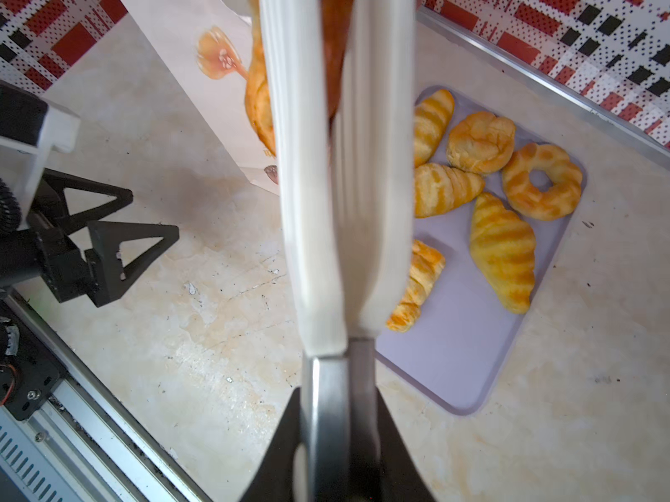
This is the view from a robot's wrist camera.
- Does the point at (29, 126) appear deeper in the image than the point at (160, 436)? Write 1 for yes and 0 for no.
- 0
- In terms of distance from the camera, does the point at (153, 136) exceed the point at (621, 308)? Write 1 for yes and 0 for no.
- 1
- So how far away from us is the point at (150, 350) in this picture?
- In camera coordinates, the point at (150, 350) has a depth of 37.4 centimeters.
